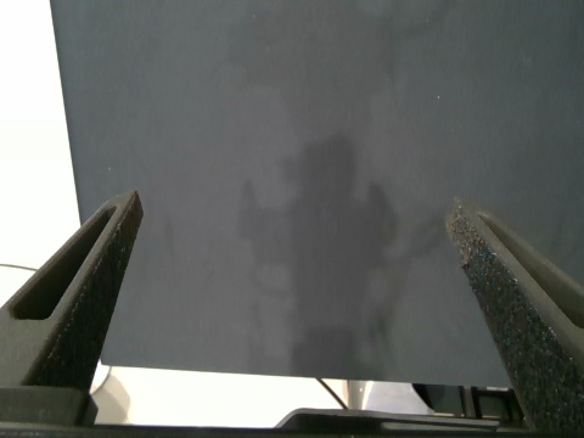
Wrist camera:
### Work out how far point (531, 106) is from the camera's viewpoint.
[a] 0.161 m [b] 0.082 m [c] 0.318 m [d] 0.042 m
c

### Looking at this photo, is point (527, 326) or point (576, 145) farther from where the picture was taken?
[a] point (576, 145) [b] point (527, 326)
a

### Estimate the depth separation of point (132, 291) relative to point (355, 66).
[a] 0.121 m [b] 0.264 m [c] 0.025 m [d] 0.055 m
d

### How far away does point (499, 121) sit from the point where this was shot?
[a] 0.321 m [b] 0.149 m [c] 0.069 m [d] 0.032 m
a

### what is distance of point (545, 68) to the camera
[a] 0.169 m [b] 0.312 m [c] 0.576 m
b

